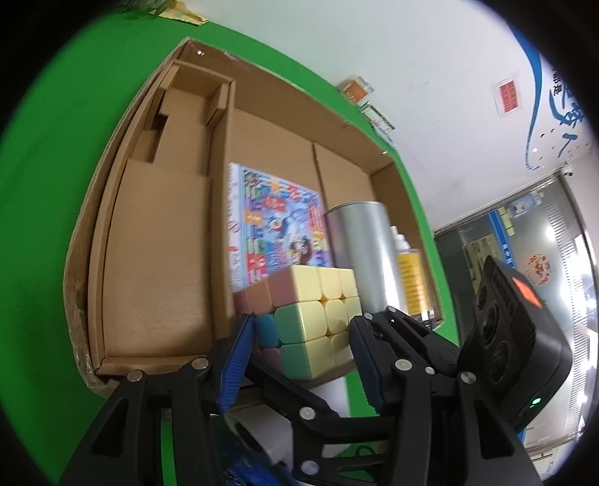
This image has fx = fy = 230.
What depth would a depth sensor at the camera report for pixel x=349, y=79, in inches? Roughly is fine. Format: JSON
{"estimate_in": 27}

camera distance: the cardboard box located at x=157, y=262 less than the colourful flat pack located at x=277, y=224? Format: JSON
{"estimate": true}

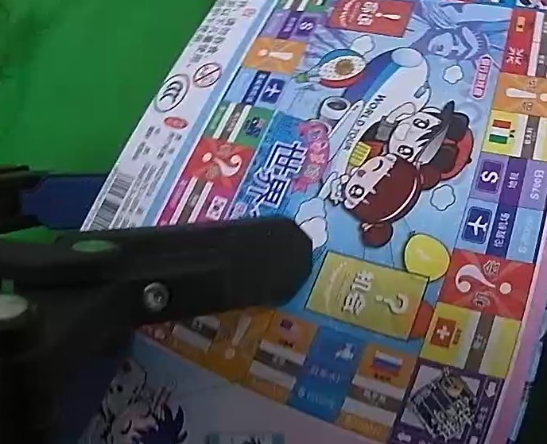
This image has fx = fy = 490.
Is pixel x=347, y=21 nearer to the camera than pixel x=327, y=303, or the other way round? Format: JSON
{"estimate": "pixel x=327, y=303"}

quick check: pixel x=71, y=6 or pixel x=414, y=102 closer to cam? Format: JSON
{"estimate": "pixel x=414, y=102"}

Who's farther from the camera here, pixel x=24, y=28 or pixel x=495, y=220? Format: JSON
{"estimate": "pixel x=24, y=28"}

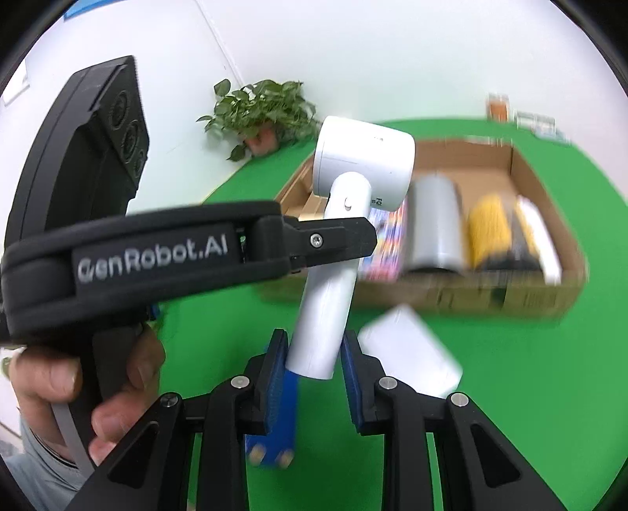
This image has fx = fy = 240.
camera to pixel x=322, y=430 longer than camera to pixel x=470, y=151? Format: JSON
{"estimate": false}

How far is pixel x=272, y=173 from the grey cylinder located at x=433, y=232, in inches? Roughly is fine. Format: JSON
{"estimate_in": 26}

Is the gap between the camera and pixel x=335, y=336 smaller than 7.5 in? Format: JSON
{"estimate": true}

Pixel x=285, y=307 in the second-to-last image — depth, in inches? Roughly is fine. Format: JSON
{"estimate_in": 5}

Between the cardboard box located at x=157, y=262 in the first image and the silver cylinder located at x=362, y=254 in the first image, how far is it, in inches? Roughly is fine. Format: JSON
{"estimate_in": 7}

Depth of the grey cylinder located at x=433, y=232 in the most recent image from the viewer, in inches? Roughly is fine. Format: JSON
{"estimate_in": 9}

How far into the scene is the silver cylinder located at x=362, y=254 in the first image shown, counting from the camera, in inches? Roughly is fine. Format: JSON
{"estimate_in": 9}

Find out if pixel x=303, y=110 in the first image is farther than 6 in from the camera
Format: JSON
{"estimate": true}

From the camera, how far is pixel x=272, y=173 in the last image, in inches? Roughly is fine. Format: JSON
{"estimate_in": 30}

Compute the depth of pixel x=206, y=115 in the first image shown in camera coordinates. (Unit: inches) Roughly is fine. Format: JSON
{"estimate_in": 7}

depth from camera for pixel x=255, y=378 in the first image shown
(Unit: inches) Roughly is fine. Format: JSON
{"estimate_in": 4}

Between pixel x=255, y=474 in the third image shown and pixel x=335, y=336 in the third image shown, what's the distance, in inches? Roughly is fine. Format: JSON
{"estimate_in": 9}

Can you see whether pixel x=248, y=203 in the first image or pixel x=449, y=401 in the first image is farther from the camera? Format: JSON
{"estimate": "pixel x=248, y=203 in the first image"}

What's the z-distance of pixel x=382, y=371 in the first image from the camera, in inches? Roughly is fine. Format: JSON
{"estimate_in": 3}

